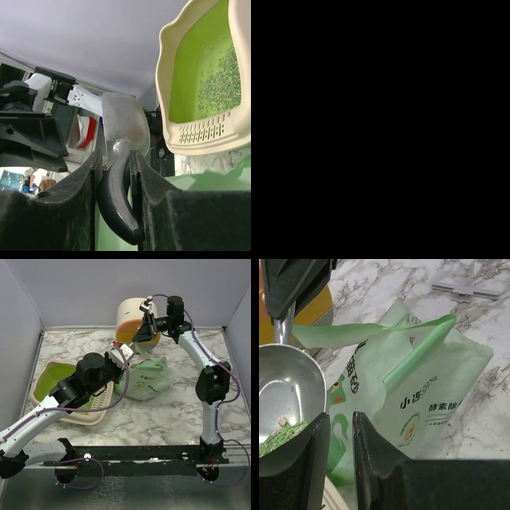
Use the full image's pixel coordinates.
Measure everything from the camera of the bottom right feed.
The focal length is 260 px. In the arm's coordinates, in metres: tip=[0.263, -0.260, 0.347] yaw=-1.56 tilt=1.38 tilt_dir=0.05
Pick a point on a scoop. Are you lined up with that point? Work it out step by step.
Scoop: at (269, 402)
Spot straight below the gripper: (388, 488)
Offset right in the image ≈ -0.079 m
Offset up in the image ≈ 0.042 m
Image right, in the arm's axes = (cos(yaw), sin(yaw)) = (cos(-1.56), sin(-1.56)) = (0.011, -1.000)
Image up, in the arm's axes = (-sin(yaw), cos(yaw)) = (1.000, 0.011)
Move = offset right · image right + offset up · image up = -0.079 · (0.011, -1.000) + 0.042 · (1.000, 0.011) = (0.041, 0.079) m
Target = tip + move = (0.263, -0.260) + (0.041, 0.079) = (0.304, -0.181) m
Distance to move = √(0.041² + 0.079²) = 0.089 m
Lined up (within 0.02 m)? 0.089 ≥ 0.02, so no
